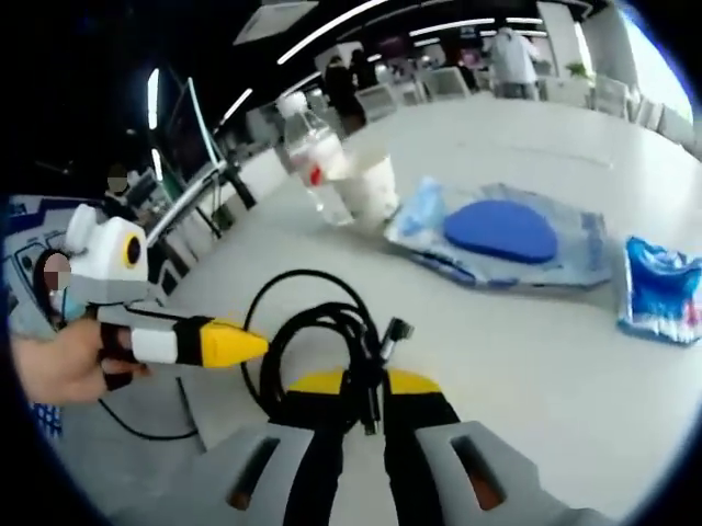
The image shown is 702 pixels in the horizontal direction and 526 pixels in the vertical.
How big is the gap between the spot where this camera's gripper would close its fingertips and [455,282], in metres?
0.092

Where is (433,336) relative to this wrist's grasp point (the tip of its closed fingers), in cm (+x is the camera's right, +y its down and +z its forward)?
(4.0, -0.6, 2.6)

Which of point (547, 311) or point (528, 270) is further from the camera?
point (528, 270)

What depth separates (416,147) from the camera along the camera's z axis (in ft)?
1.393

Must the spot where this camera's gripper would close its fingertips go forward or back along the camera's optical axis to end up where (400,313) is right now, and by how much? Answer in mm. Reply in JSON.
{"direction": "forward", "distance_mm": 50}

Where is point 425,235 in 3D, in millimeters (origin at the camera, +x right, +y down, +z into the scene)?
(60, -31, 213)

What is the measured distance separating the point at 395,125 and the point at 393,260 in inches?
24.88

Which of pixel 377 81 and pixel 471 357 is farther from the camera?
pixel 377 81

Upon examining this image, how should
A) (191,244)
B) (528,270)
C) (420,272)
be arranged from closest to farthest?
(528,270) → (420,272) → (191,244)

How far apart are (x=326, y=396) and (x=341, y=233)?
9.08 inches

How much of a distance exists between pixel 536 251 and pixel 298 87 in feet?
16.643

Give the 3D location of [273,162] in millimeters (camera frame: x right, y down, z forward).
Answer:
(-733, -872, 1697)

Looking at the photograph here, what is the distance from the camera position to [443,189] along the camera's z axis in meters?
0.248

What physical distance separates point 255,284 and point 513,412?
1.018 feet

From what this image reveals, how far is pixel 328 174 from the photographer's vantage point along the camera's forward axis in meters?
0.227

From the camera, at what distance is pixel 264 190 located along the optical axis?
1716 millimetres

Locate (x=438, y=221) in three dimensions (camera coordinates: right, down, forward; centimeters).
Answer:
(7.7, -4.6, 22.1)

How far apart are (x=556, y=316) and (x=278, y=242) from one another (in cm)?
35.9

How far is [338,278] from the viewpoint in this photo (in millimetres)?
231

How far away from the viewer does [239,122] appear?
346.2 cm

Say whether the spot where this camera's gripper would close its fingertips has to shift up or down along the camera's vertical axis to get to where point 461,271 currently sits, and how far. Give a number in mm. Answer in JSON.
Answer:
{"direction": "up", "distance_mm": 52}

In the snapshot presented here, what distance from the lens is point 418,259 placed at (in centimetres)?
20.6

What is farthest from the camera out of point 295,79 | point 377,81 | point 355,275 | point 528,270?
point 295,79

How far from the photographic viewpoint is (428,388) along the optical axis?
81 mm

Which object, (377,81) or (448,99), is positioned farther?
(377,81)

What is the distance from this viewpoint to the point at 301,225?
35.6 cm

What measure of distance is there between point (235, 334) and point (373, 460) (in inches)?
4.71
